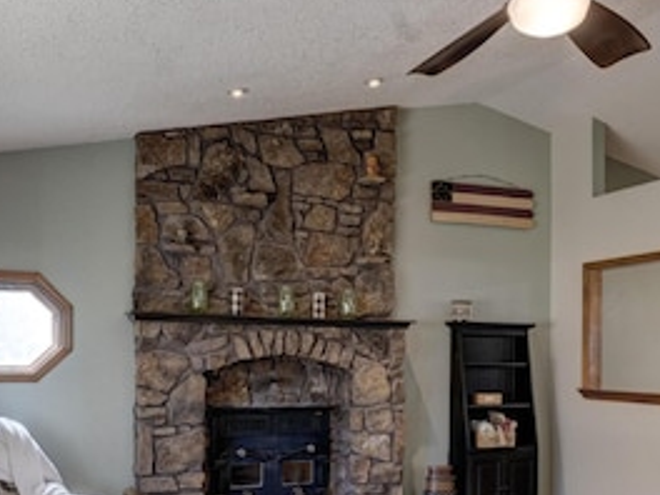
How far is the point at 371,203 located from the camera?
18.5ft

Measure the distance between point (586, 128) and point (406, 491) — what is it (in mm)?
2971

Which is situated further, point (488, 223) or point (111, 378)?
point (488, 223)

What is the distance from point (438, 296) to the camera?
226 inches

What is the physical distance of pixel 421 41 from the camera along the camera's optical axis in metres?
4.18

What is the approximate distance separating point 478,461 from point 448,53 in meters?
3.18

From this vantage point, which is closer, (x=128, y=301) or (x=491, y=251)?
(x=128, y=301)

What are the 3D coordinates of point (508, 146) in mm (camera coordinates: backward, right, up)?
(-6069, 1384, 756)

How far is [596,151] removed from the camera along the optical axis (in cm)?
579

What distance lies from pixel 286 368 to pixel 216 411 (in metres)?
0.58

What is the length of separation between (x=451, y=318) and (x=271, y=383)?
143 centimetres

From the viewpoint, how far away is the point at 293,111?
531 cm

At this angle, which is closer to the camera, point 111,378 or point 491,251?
point 111,378

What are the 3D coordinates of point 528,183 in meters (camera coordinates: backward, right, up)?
(-6.08, 1.55, 0.48)

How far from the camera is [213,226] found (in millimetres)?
5223

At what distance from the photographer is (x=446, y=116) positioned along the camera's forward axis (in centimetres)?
593

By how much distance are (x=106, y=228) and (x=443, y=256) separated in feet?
7.87

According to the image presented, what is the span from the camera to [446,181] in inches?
230

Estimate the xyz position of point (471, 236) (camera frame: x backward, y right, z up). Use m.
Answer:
(-5.89, 1.08, 0.07)

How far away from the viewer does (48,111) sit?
4219mm

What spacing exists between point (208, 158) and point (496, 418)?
2751 millimetres
